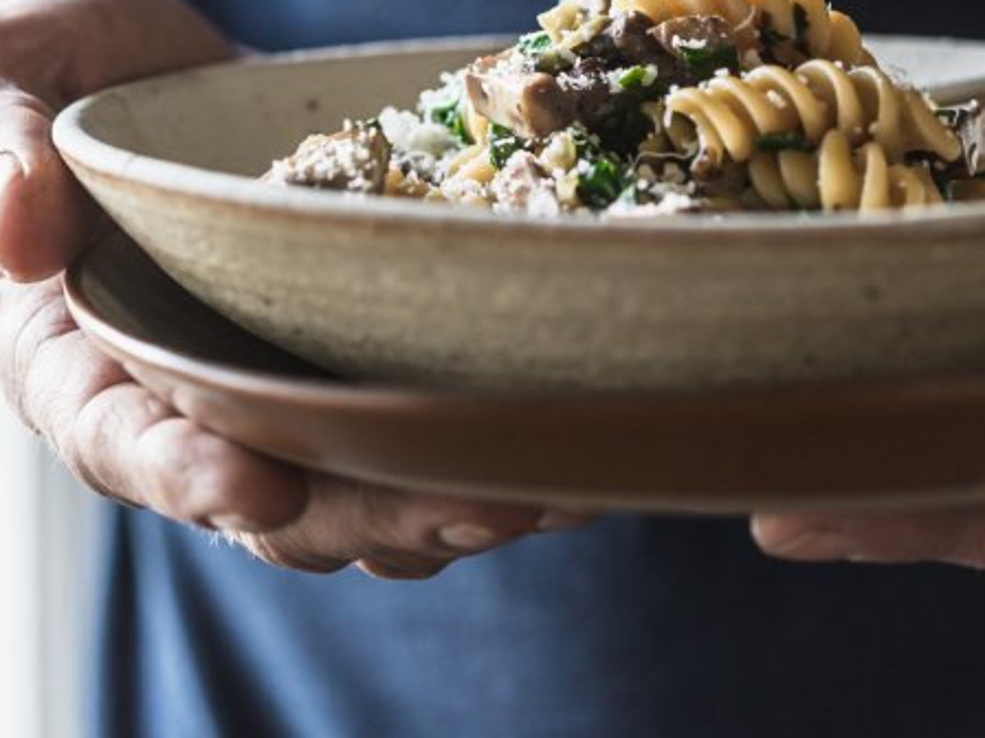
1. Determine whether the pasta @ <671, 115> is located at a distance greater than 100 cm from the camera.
No.
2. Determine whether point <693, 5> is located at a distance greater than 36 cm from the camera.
Yes.
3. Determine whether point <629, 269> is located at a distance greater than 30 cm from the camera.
Yes.
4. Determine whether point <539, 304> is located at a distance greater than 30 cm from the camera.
Yes.
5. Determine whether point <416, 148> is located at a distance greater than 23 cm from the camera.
Yes.
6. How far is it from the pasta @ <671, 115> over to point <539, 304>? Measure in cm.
Measured in 3D, the distance from the pasta @ <671, 115> to point <539, 304> is 8.8 cm.
